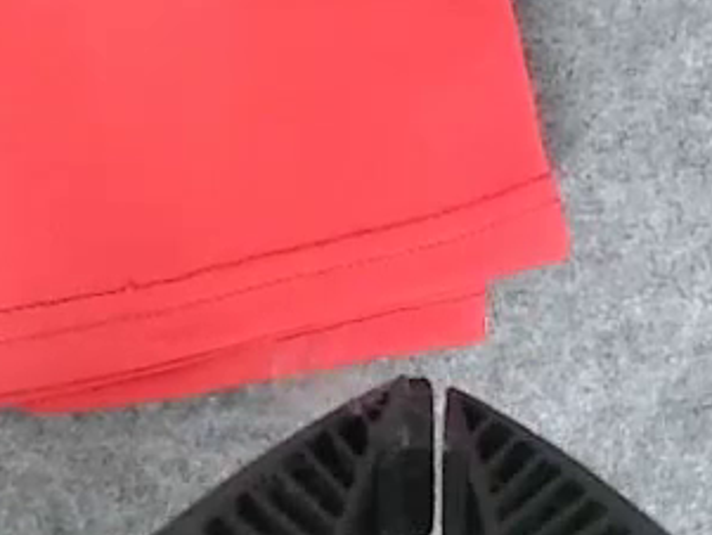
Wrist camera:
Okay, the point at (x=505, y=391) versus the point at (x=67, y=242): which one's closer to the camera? The point at (x=67, y=242)
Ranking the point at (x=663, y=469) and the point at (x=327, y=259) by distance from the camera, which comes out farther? The point at (x=663, y=469)
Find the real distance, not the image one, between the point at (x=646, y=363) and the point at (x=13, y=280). 6.3 inches
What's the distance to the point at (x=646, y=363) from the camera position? 11.3 inches
